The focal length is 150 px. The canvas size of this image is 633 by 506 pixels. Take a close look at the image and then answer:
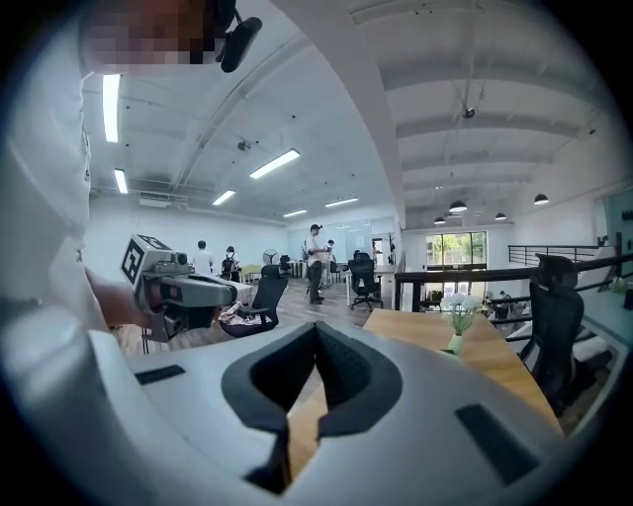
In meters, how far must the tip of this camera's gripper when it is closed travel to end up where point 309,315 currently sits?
2.845

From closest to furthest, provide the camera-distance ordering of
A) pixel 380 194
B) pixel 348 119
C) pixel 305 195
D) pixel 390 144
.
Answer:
pixel 390 144, pixel 348 119, pixel 380 194, pixel 305 195

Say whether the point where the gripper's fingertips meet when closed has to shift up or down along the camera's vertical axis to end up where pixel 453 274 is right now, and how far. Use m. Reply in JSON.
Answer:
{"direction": "down", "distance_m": 0.120}

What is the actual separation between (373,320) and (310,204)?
5.645 meters

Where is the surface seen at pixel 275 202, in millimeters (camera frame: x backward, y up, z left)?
(-6039, 2072, 1694)

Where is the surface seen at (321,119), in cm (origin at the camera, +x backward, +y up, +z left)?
(-223.2, 245.1, -12.2)

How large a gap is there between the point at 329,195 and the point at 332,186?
442 millimetres

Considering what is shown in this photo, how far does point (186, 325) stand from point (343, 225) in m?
5.591

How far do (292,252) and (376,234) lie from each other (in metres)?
3.452

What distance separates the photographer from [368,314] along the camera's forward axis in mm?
2501

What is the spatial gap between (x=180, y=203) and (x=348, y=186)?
5.682 metres

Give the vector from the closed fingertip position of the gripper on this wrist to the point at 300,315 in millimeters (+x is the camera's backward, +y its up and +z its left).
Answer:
(-2574, -1182, 281)

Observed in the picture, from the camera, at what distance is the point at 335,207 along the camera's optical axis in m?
5.633

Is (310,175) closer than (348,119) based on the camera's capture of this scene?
No

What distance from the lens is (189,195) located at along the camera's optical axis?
143.16 inches

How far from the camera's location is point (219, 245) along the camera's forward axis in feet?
15.672

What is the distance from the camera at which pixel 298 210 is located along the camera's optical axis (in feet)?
19.804

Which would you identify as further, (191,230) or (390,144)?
(191,230)

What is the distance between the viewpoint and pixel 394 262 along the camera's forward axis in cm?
477.7

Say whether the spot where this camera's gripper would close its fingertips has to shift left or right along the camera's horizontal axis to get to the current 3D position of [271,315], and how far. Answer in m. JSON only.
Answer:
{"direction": "left", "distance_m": 0.516}

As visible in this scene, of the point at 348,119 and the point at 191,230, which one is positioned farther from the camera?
the point at 191,230

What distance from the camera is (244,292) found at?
1.899m

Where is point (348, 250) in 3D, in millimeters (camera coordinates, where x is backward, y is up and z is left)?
(-5441, 9, -1236)

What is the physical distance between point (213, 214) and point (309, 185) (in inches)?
142.34

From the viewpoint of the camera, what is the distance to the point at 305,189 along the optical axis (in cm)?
533.1

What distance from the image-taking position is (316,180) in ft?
15.495

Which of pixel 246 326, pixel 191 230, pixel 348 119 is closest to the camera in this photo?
pixel 246 326
